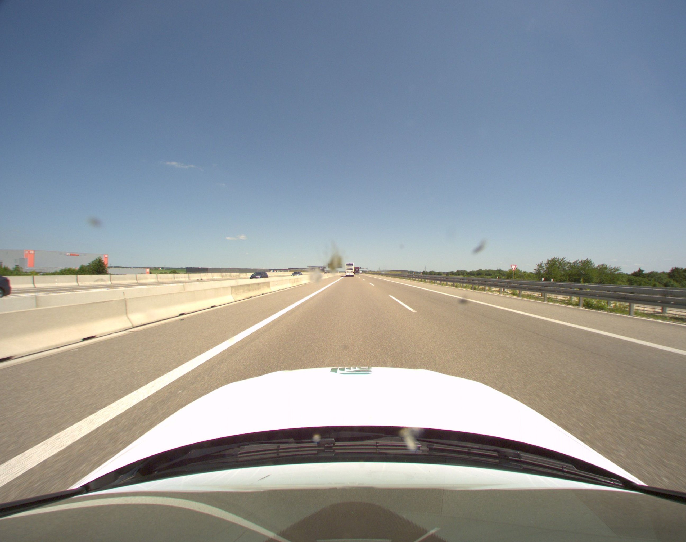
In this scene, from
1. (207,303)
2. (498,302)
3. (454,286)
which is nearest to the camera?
(207,303)

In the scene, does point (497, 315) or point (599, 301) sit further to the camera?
point (599, 301)

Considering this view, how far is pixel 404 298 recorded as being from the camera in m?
14.1

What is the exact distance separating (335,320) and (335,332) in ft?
5.36

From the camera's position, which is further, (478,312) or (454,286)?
(454,286)

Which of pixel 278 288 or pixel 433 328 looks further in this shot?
pixel 278 288

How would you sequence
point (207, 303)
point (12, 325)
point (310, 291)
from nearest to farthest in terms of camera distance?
point (12, 325) < point (207, 303) < point (310, 291)

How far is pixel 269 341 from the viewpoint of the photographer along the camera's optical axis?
5713mm

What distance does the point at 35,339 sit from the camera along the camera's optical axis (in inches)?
195

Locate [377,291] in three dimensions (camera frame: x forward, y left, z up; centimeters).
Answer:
(1875, -220, -161)

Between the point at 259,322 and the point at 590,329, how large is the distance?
8.91 metres

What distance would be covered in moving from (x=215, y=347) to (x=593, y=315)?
446 inches

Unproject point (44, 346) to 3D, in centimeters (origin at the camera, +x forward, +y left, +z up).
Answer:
(502, 593, -149)

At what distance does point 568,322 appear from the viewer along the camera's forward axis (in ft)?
24.0

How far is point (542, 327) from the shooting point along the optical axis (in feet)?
22.4

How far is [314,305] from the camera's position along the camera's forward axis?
11813 mm

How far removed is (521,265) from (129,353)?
154 ft

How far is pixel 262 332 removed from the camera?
6.49m

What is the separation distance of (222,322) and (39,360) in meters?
3.62

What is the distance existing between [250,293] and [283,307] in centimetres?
526

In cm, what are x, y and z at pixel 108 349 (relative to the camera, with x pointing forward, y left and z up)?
(505, 471, -156)

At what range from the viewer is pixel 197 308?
32.6 ft

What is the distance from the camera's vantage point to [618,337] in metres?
5.78
